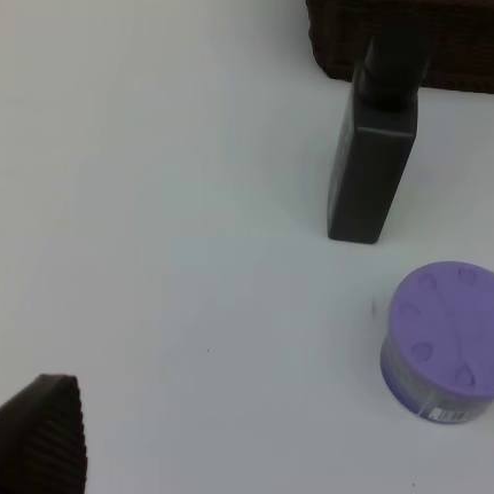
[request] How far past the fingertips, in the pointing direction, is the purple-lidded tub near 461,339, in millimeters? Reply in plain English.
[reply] For the fingertips to be even with the purple-lidded tub near 461,339, the arm must advance 193 millimeters.
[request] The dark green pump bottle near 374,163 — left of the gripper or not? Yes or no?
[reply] No.
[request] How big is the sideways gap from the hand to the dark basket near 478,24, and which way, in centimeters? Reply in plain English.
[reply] Relative to the jaws, the side-to-side position of the dark basket near 478,24 is 13 centimeters to the right.
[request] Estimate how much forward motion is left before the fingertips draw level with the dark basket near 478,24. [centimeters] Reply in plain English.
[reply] The forward offset of the dark basket near 478,24 from the gripper's fingertips along the gripper's pointing direction is 37 centimeters.
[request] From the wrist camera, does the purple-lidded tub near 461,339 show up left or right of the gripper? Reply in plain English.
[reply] Measured against the claw, the purple-lidded tub near 461,339 lies right.
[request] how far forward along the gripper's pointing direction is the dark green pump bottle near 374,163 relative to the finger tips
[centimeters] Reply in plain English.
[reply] The axial distance from the jaws to the dark green pump bottle near 374,163 is 25 centimeters.
